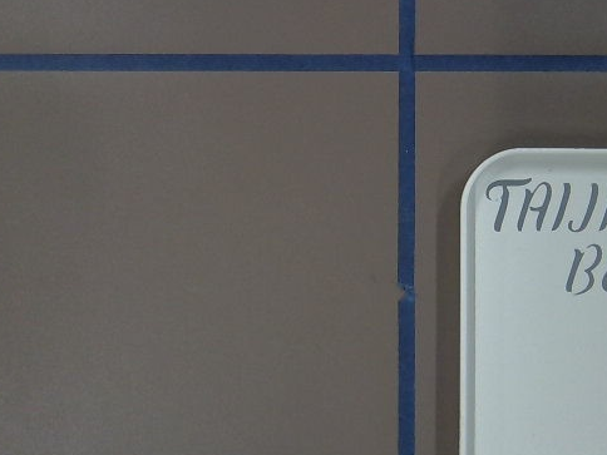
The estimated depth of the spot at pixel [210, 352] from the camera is 35 centimetres.
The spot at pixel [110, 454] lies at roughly 36 centimetres from the camera.
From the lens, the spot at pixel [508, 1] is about 34 centimetres away.
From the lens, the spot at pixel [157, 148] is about 35 centimetres away.
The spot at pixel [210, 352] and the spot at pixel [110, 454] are 9 centimetres apart.
